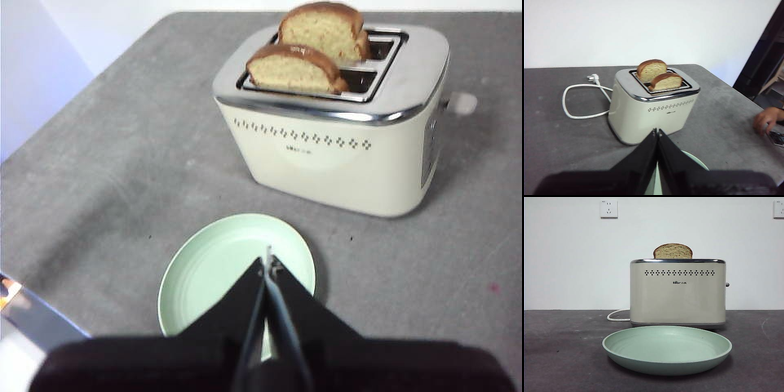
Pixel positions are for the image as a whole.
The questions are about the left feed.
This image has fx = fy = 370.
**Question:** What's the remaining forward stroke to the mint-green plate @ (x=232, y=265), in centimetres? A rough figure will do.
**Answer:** I'd say 30 centimetres.

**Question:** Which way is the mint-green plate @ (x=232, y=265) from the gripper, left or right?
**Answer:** Left, that's it.

